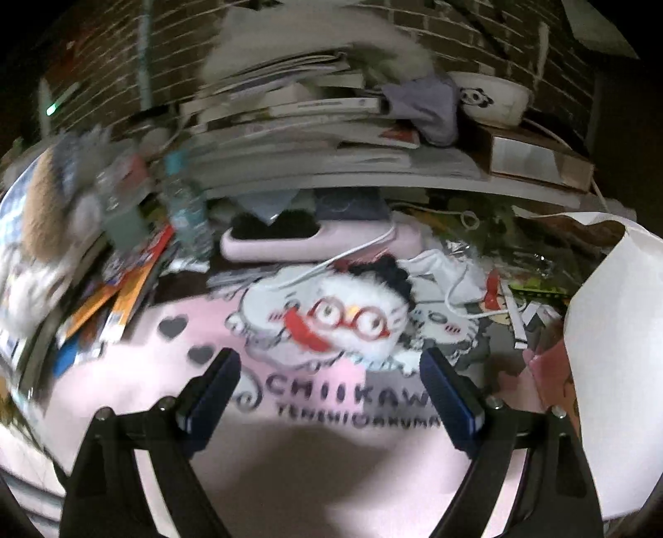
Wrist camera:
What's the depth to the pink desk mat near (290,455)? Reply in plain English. In this image, the depth of the pink desk mat near (290,455) is roughly 0.120 m.
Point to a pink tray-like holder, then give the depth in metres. (315,244), 0.223 m
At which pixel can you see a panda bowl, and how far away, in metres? (489,99), 0.185 m
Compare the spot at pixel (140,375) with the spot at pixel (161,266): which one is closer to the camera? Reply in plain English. From the camera's viewpoint, the closer of the spot at pixel (140,375) and the spot at pixel (161,266) is the spot at pixel (140,375).
